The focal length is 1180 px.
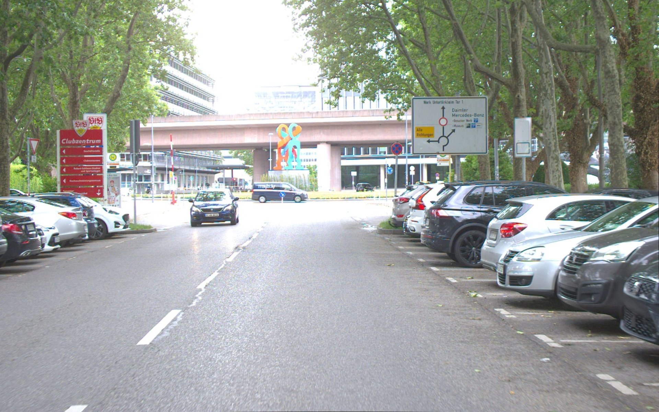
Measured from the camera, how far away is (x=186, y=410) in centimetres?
806

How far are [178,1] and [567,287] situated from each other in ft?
141

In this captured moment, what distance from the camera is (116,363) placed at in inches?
402

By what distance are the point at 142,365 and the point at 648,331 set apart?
4.41 metres

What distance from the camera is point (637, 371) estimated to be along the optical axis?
32.5 feet

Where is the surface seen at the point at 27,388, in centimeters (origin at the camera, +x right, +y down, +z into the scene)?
(-230, 142, 902)

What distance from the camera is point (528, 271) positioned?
14381mm

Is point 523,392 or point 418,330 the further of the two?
point 418,330

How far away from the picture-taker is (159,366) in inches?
393

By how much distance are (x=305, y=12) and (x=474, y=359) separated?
132 ft

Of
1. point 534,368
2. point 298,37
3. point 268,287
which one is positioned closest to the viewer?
point 534,368

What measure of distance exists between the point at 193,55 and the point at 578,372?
161ft

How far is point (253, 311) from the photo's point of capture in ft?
47.1

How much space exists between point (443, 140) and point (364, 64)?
16.7 metres

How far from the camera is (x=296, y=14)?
49364 millimetres

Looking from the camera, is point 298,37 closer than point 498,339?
No

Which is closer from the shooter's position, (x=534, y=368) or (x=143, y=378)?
(x=143, y=378)

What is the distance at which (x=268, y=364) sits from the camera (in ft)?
33.4

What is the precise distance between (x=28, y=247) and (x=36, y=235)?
0.34 m

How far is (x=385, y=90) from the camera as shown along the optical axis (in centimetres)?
5389

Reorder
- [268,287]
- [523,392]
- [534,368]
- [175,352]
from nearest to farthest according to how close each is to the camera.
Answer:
[523,392]
[534,368]
[175,352]
[268,287]

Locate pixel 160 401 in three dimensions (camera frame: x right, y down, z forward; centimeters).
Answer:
(-119, 142, 839)

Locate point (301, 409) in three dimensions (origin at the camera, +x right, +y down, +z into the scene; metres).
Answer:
(-0.18, 1.43, 8.14)
